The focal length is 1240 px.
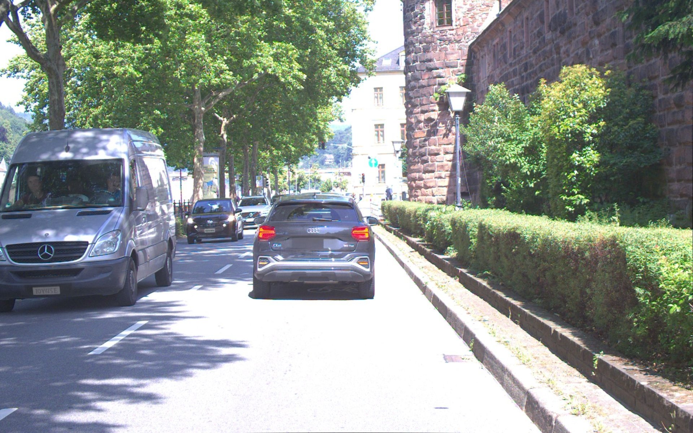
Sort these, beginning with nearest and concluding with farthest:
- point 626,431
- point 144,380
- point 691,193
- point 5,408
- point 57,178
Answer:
point 626,431
point 5,408
point 144,380
point 57,178
point 691,193

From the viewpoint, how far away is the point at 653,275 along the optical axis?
830 centimetres

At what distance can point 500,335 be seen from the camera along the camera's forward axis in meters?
11.9

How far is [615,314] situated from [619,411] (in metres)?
1.74

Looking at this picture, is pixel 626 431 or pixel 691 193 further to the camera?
pixel 691 193

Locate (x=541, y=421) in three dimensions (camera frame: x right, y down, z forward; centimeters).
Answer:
(130, 137, 814)

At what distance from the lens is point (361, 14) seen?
65.2m

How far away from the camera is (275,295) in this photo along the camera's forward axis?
17.6m

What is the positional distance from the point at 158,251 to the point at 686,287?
11.9 m

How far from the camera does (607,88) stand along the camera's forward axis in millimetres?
29937

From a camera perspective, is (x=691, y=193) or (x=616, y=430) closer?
(x=616, y=430)

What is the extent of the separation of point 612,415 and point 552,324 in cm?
351

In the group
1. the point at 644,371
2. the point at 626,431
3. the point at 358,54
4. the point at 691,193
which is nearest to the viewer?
the point at 626,431

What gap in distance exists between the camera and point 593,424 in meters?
7.51

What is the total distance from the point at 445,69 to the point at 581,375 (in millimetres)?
54770

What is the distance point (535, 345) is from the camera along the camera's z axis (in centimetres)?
1112

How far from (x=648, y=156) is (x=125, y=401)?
21.9m

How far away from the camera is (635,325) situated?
8.70 metres

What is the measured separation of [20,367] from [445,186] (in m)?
53.1

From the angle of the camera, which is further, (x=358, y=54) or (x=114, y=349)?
(x=358, y=54)

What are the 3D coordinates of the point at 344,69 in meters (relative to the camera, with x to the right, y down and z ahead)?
(-0.01, -7.51, 65.73)

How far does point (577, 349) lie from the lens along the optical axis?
986cm

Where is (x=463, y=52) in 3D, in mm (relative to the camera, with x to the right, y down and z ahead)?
(6037, -8032, 62779)
